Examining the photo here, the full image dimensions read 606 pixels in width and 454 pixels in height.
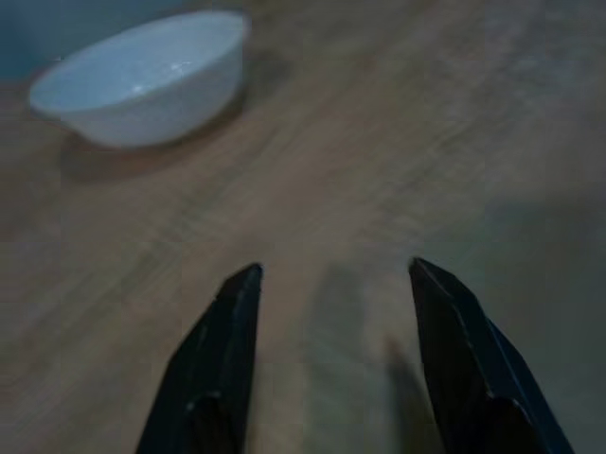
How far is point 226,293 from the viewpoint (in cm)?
8.6

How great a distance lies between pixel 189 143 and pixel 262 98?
69 millimetres

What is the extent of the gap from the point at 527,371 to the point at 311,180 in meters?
0.163

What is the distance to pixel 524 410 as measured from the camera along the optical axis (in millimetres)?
61

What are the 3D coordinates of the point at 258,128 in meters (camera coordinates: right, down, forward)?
(-0.034, -0.068, 0.269)

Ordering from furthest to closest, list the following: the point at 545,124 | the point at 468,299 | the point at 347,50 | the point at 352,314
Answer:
the point at 347,50, the point at 545,124, the point at 352,314, the point at 468,299

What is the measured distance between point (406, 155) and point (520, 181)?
0.193 feet

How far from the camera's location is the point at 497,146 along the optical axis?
20.8cm

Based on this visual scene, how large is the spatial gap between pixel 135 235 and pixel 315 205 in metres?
0.102

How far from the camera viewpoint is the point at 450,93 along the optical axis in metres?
0.257

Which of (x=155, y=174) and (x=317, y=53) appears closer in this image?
(x=155, y=174)

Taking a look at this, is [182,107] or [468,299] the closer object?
[468,299]

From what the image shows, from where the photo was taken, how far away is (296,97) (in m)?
0.293

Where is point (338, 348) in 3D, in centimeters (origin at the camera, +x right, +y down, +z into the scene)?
(1.2, 4.4, 13.7)

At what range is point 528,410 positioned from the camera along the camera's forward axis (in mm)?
61

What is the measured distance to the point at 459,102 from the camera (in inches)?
9.65

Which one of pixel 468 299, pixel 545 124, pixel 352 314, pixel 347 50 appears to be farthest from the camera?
pixel 347 50

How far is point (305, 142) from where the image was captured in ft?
0.806

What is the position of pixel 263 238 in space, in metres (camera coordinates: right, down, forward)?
(-0.021, 0.007, 0.192)

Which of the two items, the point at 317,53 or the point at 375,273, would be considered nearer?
the point at 375,273

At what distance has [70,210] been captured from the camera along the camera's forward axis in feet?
0.798

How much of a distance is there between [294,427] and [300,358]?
0.023m

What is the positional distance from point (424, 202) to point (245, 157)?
0.117 m
